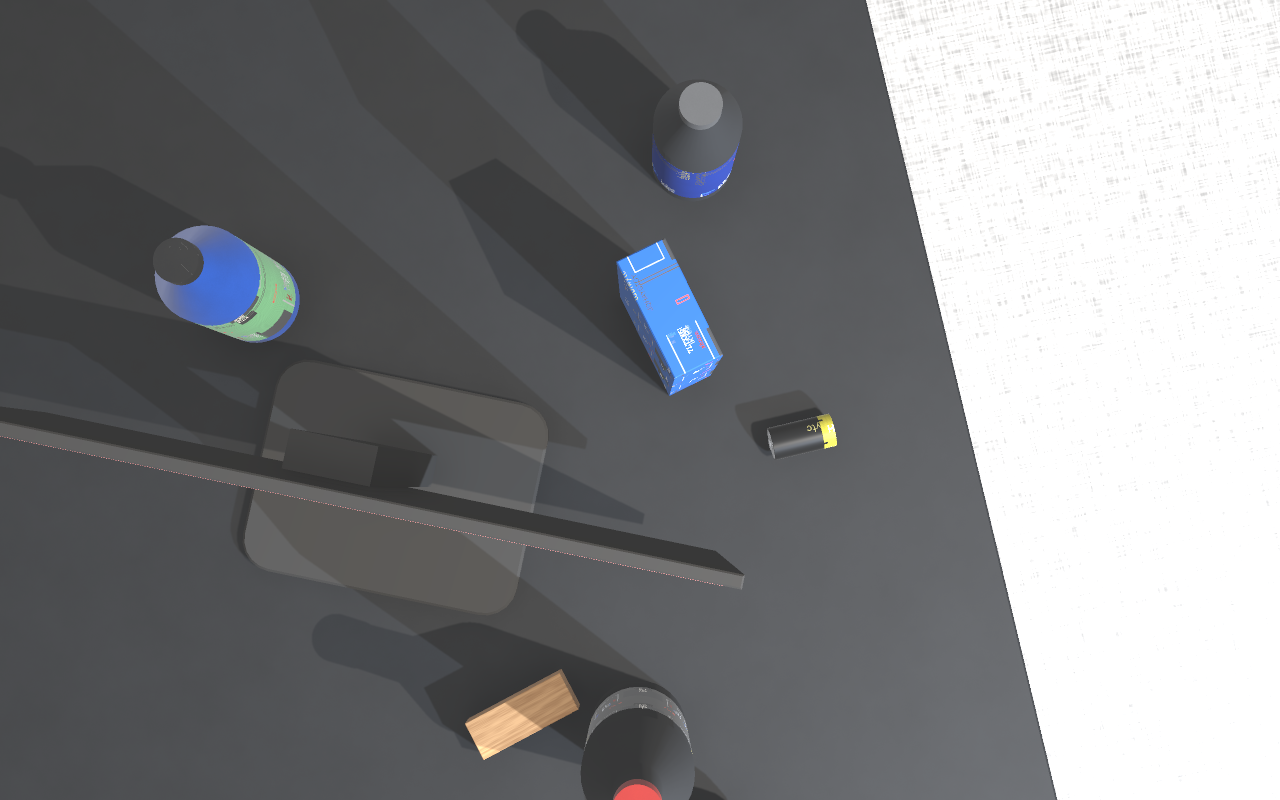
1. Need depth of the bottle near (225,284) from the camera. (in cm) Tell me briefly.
Maybe 104.2 cm.
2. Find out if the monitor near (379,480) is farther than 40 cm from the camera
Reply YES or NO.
YES
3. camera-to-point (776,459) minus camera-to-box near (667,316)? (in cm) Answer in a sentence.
Point (776,459) sits 16.8 cm further back.
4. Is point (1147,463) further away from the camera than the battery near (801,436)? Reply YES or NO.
YES
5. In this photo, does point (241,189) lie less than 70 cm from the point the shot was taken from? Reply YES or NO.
NO
